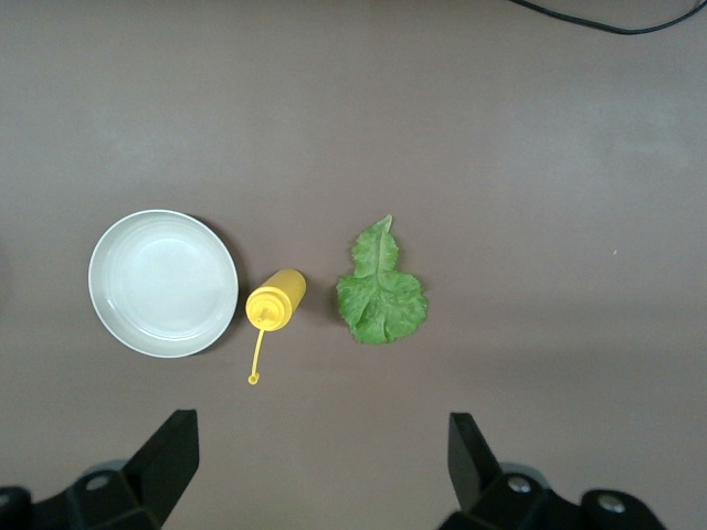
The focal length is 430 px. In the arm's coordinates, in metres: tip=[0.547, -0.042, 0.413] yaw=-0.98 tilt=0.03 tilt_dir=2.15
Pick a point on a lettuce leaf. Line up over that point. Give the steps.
Lettuce leaf: pixel (381, 287)
Spot straight below the gripper: (353, 276)
Offset right in the picture ≈ 0.037 m
Offset up in the picture ≈ -0.014 m
Picture right, in the arm's axes = (cos(yaw), sin(yaw)) = (cos(-0.98), sin(-0.98)) = (0.557, -0.830)
Picture up, in the arm's axes = (-sin(yaw), cos(yaw)) = (0.830, 0.557)
Move = offset right × picture right + offset up × picture up = 0.037 × (0.557, -0.830) + (-0.014) × (0.830, 0.557) = (0.009, -0.039) m
Target = tip + move = (0.547, -0.042) + (0.009, -0.039) = (0.556, -0.081) m
Distance to move = √(0.009² + (-0.039)²) = 0.040 m
Lined up to begin with (within 0.02 m)? 0.040 ≥ 0.02, so no
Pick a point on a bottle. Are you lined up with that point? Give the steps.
Bottle: pixel (272, 306)
Spot straight below the gripper: (353, 276)
Offset right in the picture ≈ -0.079 m
Offset up in the picture ≈ -0.010 m
Picture right, in the arm's axes = (cos(yaw), sin(yaw)) = (cos(-0.98), sin(-0.98)) = (0.557, -0.830)
Picture up, in the arm's axes = (-sin(yaw), cos(yaw)) = (0.830, 0.557)
Move = offset right × picture right + offset up × picture up = -0.079 × (0.557, -0.830) + (-0.010) × (0.830, 0.557) = (-0.052, 0.060) m
Target = tip + move = (0.547, -0.042) + (-0.052, 0.060) = (0.495, 0.018) m
Distance to move = √((-0.052)² + 0.060²) = 0.079 m
Lined up (within 0.02 m)? 0.079 ≥ 0.02, so no
